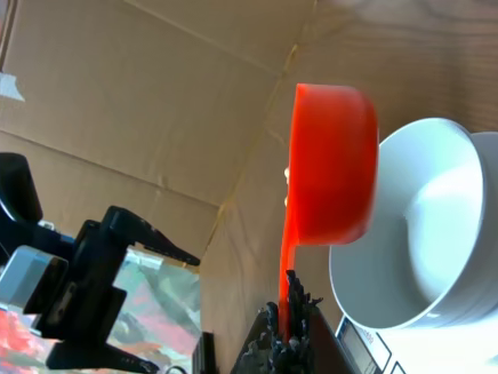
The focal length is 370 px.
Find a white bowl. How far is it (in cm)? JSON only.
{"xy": [423, 275], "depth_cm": 22.8}
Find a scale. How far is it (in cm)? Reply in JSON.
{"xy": [486, 365], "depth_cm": 19.0}
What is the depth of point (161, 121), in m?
0.928
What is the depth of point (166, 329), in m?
1.158
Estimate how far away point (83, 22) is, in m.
0.827
